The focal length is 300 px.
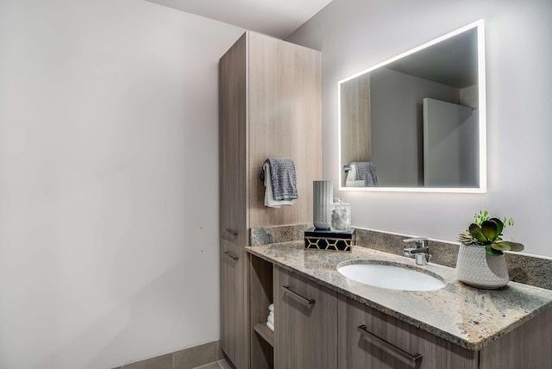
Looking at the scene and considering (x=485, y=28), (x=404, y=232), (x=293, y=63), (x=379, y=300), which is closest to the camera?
(x=379, y=300)

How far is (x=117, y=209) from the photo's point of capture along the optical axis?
6.15ft

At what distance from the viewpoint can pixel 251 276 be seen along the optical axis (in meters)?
1.75

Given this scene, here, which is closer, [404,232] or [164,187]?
[404,232]

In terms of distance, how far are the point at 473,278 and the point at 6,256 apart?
86.6 inches

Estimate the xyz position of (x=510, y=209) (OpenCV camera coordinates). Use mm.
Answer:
(896, 94, 1146)

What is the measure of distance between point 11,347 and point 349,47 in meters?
2.57

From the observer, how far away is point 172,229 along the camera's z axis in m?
2.04

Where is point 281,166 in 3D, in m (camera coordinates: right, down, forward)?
(0.03, -0.10, 1.77)

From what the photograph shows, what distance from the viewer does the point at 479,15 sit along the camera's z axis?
1.24 m

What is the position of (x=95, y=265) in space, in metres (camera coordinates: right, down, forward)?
(-1.09, 0.49, 1.81)

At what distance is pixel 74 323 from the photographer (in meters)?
1.75

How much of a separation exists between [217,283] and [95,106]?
4.66ft

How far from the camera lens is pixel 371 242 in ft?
5.54

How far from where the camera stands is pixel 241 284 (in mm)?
1825

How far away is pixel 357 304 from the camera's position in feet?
3.29

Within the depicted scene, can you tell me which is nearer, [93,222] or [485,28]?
[485,28]

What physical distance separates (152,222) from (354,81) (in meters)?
1.58

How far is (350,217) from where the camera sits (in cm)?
182

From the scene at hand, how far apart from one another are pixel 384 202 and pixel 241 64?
1.18 meters

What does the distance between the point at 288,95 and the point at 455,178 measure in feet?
3.58

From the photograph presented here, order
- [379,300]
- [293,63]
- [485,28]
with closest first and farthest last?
[379,300], [485,28], [293,63]
